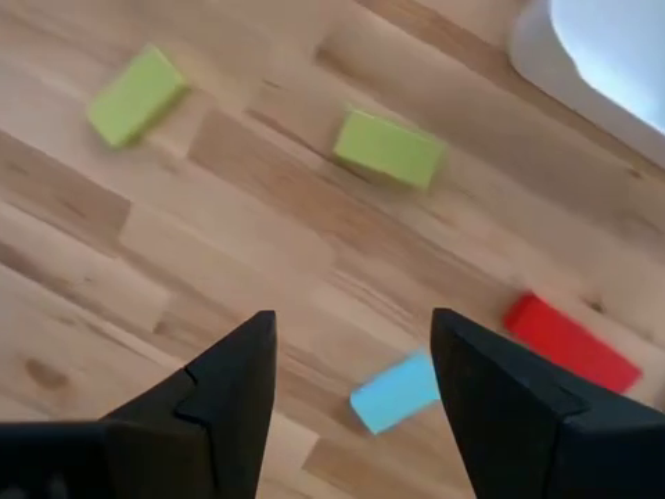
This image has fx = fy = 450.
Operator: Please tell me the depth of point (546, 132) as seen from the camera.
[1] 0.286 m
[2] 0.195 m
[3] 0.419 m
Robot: [1] 0.286 m
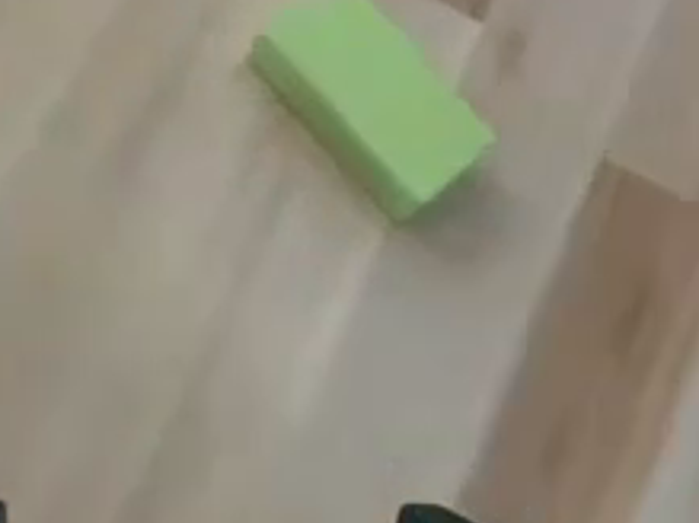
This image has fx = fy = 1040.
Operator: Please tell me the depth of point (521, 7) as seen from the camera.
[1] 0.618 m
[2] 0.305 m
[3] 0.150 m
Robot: [2] 0.305 m
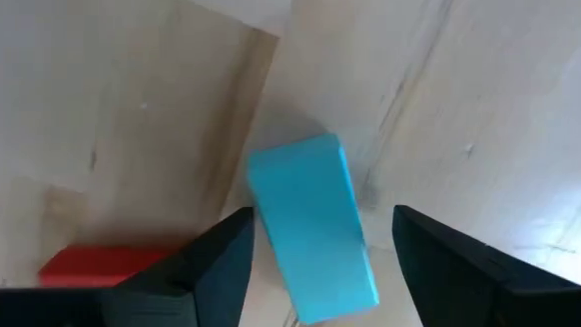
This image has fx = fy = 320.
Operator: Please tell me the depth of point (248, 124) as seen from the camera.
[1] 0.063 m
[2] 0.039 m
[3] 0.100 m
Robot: [3] 0.100 m
